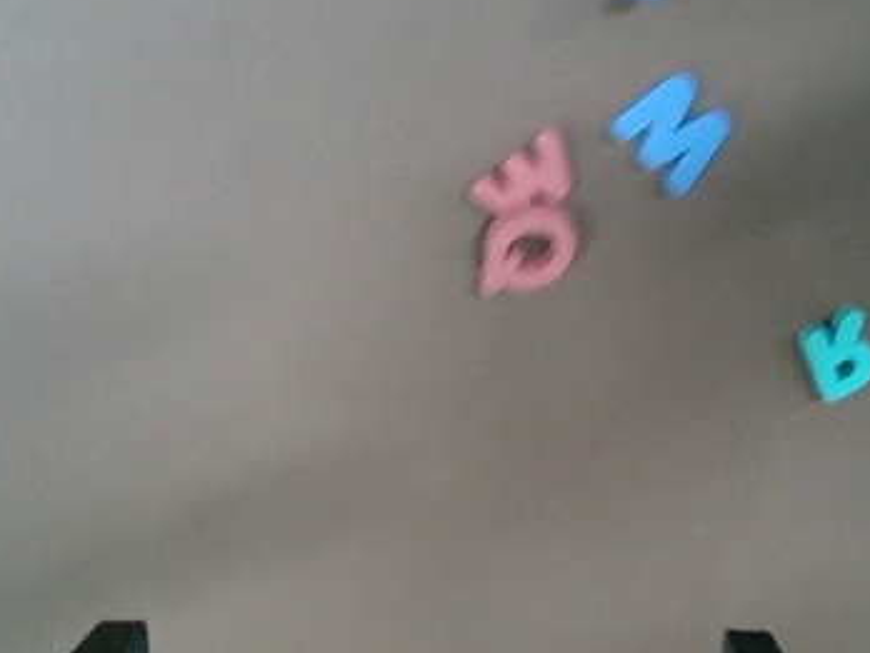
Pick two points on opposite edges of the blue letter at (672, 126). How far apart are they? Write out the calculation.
True span ≈ 3.4 cm
Edges: (642, 96), (708, 162)
Span in pixels = √((708 − 642)² + (162 − 96)²) = 93 px
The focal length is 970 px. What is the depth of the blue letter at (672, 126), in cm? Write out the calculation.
Depth = focal length × true span / span in pixels = 970 × 3.4 / 93 = 35.5 cm
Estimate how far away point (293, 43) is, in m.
0.32
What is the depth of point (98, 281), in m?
0.33
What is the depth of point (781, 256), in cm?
37.8
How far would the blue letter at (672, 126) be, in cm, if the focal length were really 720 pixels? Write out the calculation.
Depth = focal length × true span / span in pixels = 720 × 3.4 / 93 = 26.3 cm
